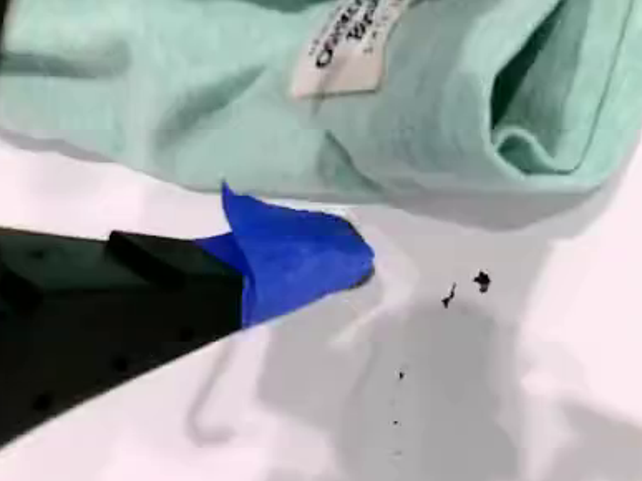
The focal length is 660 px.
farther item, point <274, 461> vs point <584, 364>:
point <274, 461>
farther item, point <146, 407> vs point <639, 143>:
point <146, 407>
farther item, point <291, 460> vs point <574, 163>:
point <291, 460>
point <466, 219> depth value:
12.6 cm
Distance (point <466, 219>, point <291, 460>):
6.6 cm
